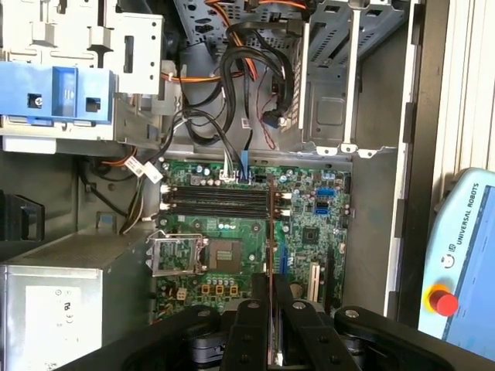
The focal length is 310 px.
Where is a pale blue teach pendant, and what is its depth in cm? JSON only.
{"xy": [464, 240], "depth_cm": 38.3}
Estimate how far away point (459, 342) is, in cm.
39.8
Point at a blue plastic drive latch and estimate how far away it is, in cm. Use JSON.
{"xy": [58, 93], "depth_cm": 22.9}
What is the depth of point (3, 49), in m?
0.228
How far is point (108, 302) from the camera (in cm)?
26.3
